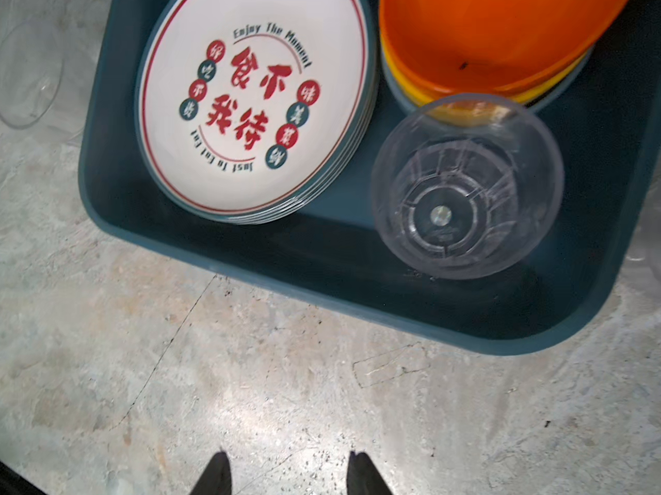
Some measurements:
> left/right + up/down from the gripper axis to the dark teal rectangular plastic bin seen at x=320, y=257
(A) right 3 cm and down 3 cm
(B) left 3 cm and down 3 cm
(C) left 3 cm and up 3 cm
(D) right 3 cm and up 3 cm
(A) right 3 cm and down 3 cm
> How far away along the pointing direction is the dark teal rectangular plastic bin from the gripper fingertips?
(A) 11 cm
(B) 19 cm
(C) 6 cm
(B) 19 cm
